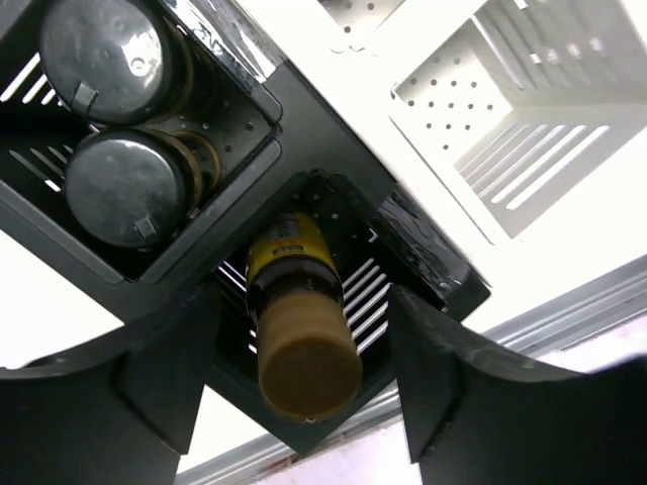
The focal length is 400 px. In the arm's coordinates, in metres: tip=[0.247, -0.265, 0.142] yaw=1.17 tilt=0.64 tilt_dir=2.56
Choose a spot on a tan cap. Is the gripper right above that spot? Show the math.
Tan cap: at (304, 349)
Spot straight below the gripper: (301, 290)
Gap right in the picture ~ -0.004 m
Gap up in the picture ~ 0.003 m
Picture right, in the arm's axes = (cos(yaw), sin(yaw)) = (cos(1.17), sin(1.17)) = (0.390, 0.921)
Picture up, in the arm's axes = (-sin(yaw), cos(yaw)) = (-0.921, 0.390)
Move = gap right * picture right + gap up * picture up = -0.004 * (0.390, 0.921) + 0.003 * (-0.921, 0.390) = (-0.004, -0.003) m
New position = tip + move = (0.247, -0.265) + (-0.004, -0.003) = (0.243, -0.268) m
Distance to move = sqrt((-0.004)**2 + (-0.003)**2) = 0.005 m
Lined up (within 0.02 m)? 0.005 < 0.02, so yes
